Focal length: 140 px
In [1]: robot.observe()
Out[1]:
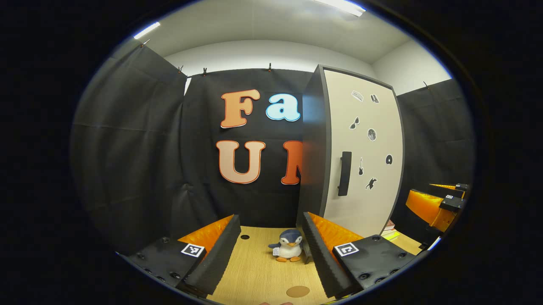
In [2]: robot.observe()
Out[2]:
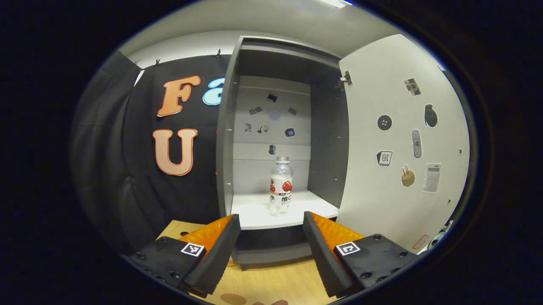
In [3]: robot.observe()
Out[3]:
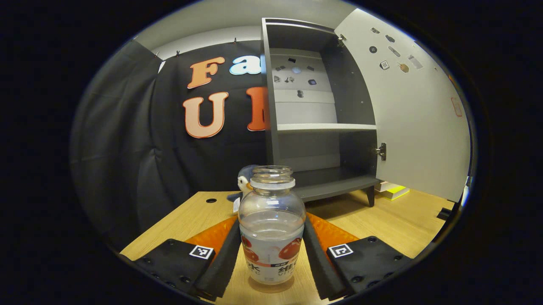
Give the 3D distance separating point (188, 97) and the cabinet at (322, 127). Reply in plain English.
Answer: Measured in 3D, the distance from point (188, 97) to the cabinet at (322, 127) is 91.1 cm.
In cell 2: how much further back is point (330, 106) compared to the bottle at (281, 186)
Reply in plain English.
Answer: The distance from the camera to point (330, 106) minus the distance to the bottle at (281, 186) comes out to 11.5 cm.
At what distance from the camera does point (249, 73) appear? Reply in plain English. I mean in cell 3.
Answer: The depth of point (249, 73) is 79.6 cm.
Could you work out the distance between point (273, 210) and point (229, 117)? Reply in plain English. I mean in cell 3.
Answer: The Euclidean distance from point (273, 210) to point (229, 117) measures 78.0 cm.
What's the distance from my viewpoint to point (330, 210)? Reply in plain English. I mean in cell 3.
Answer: Judging by eye, point (330, 210) is 44.7 cm from the camera.
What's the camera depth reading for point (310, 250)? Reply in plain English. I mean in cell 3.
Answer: The camera is separated from point (310, 250) by 7.9 cm.
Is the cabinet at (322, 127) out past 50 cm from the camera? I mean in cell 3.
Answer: No
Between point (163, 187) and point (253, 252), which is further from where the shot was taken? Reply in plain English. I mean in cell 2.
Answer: Ranking point (253, 252) and point (163, 187) by depth, the farther comes out as point (163, 187).
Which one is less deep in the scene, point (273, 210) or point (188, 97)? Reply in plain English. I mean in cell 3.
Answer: Comparing point (273, 210) and point (188, 97), the smaller distance from the camera belongs to point (273, 210).
